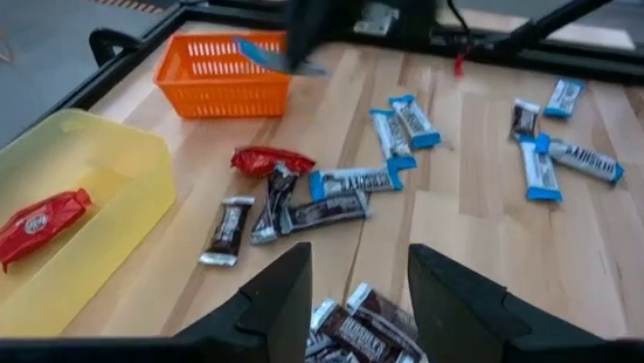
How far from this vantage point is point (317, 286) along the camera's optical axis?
0.311 m

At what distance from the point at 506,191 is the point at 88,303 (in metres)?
0.397

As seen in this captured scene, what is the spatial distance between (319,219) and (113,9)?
2.923 meters

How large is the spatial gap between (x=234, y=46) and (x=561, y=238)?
1.422ft

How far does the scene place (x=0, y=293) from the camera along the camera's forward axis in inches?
11.84

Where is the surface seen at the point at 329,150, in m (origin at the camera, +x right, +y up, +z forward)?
(0.008, 0.034, 0.426)

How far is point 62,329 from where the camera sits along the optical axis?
283 millimetres

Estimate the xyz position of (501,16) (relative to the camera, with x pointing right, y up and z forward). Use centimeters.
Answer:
(30.7, 28.0, 64.5)

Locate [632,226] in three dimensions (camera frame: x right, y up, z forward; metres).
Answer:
(0.302, -0.044, 0.359)

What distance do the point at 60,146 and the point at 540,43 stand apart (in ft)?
2.081

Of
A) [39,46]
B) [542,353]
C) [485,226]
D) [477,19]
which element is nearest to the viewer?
[542,353]

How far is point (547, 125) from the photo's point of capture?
0.463 meters

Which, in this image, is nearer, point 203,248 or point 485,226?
point 203,248

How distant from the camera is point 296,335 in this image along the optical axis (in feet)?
0.255

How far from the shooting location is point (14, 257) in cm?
31.1

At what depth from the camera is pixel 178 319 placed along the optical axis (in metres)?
0.291

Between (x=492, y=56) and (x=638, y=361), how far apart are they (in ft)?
1.953

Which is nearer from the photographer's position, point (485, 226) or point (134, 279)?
point (134, 279)

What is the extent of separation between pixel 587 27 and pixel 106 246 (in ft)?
2.548

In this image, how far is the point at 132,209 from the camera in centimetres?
31.1

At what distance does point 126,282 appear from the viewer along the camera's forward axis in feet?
1.020

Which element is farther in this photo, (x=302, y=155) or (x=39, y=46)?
(x=39, y=46)

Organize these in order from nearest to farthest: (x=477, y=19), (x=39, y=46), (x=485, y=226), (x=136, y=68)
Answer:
(x=485, y=226) < (x=136, y=68) < (x=477, y=19) < (x=39, y=46)
